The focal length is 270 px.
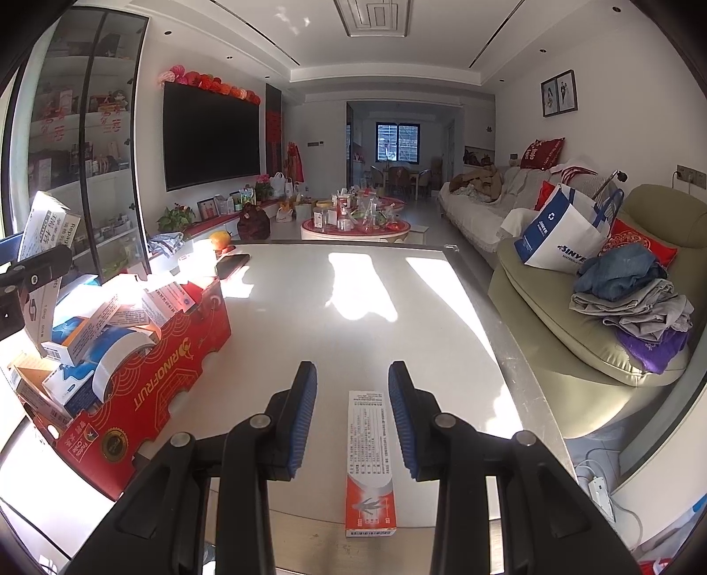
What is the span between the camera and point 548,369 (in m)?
0.651

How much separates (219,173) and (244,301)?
9.316ft

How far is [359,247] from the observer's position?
73.0 cm

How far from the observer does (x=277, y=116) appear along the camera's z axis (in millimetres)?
3680

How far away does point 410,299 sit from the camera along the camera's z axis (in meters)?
0.465

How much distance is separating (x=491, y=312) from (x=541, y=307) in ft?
1.668

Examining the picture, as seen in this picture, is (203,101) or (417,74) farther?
(417,74)

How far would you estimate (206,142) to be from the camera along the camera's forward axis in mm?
2170

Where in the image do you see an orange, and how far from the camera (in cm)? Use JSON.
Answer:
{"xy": [220, 240], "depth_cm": 68.2}

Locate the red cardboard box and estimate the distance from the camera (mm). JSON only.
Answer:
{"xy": [177, 372], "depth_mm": 239}

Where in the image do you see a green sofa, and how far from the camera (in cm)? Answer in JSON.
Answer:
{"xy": [566, 310], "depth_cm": 61.9}

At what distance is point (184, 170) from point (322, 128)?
11.767 feet

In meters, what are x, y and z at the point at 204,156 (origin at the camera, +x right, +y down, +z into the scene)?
(-1.532, -1.455, 2.223)

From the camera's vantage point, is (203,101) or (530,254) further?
(203,101)

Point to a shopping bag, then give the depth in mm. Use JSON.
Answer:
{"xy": [561, 239], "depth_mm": 729}

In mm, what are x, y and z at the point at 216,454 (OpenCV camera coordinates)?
(-41, 47, 64)

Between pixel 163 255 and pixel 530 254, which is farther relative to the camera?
pixel 163 255

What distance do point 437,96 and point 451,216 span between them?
2883mm

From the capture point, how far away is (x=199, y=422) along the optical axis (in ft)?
0.746

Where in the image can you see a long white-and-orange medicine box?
(369, 460)

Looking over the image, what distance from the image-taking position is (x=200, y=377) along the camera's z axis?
0.937 ft

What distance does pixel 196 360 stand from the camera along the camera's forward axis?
277mm

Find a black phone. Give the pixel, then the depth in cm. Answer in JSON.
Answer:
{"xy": [232, 266], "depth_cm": 58.4}
